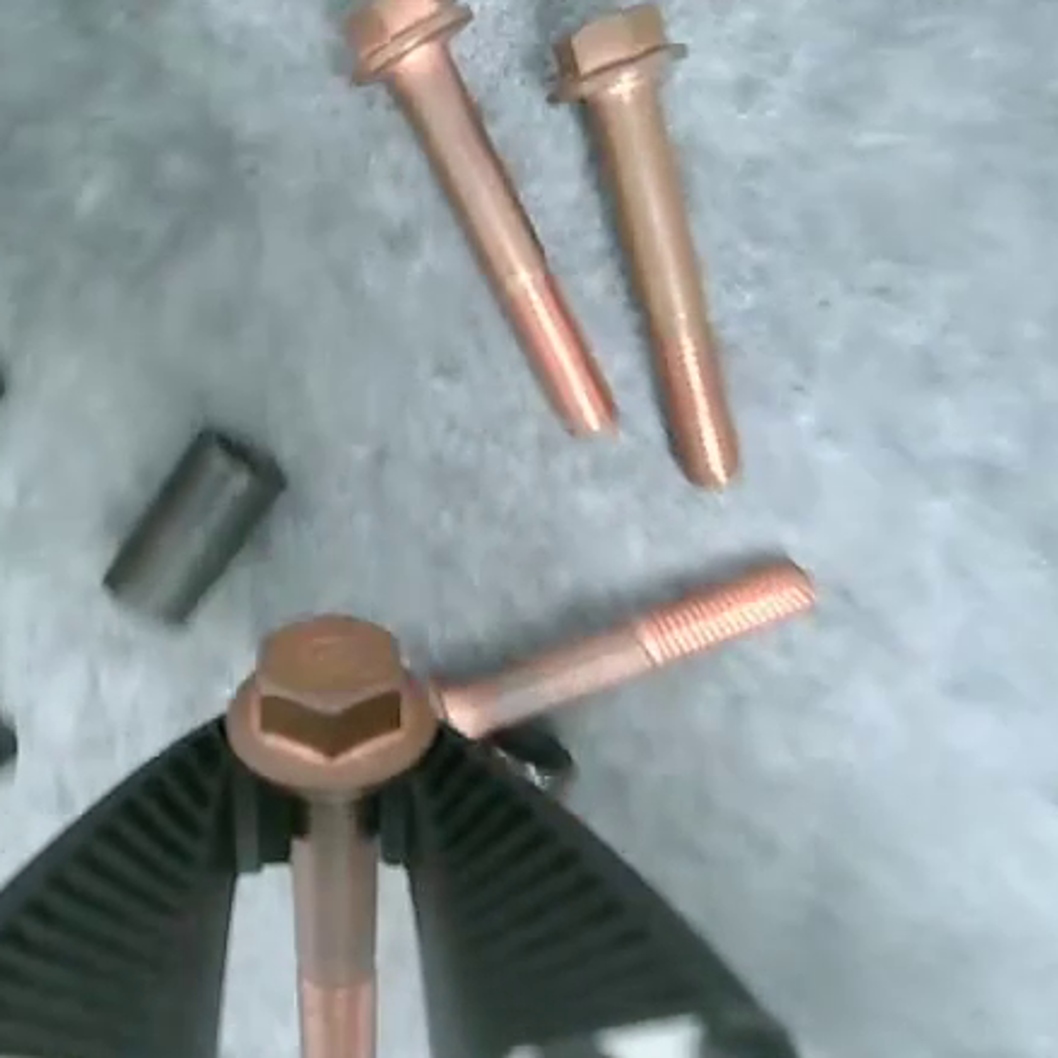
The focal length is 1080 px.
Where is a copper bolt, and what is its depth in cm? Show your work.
Location: (613, 63)
Edge pixels: (610, 14), (665, 415)
Span in the image = sqrt((665 - 610)^2 + (415 - 14)^2) = 405 px
Real span: about 6.3 cm
Depth = focal length * real span / span in the image = 1080 * 6.3 / 405 = 16.8 cm
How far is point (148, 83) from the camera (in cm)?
17.9
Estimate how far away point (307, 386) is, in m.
0.19
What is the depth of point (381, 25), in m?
0.16
